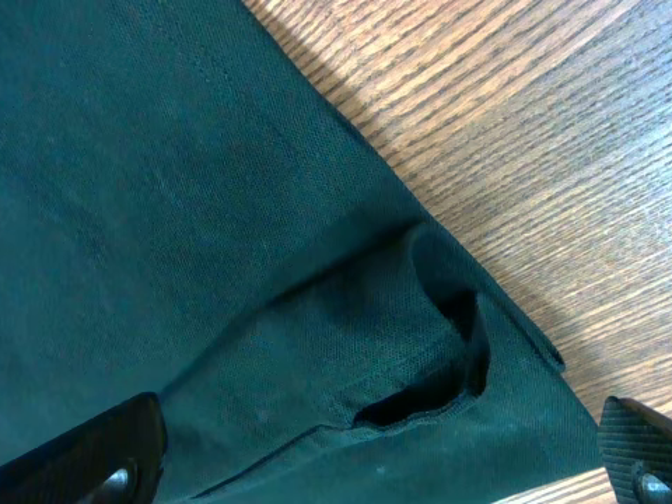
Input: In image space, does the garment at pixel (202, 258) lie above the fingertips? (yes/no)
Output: Yes.
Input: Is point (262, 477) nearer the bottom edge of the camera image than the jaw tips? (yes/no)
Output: Yes.
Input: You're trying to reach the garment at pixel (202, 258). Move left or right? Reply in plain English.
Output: The garment? left.
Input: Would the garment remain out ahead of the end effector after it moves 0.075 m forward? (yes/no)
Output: No.
